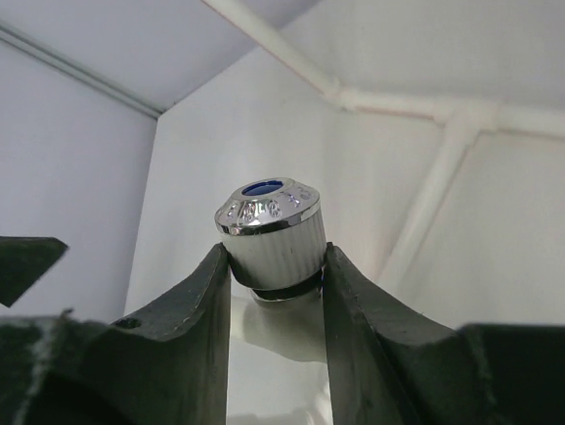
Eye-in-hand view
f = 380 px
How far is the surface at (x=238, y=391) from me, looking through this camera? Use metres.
About 0.516 m
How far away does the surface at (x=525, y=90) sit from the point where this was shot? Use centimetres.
About 37.6 cm
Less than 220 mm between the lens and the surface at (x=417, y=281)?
No
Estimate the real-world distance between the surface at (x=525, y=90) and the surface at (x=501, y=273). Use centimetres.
About 18.5 cm
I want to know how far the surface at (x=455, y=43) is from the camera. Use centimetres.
About 45.0 cm
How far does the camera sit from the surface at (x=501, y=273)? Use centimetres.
About 34.1 cm
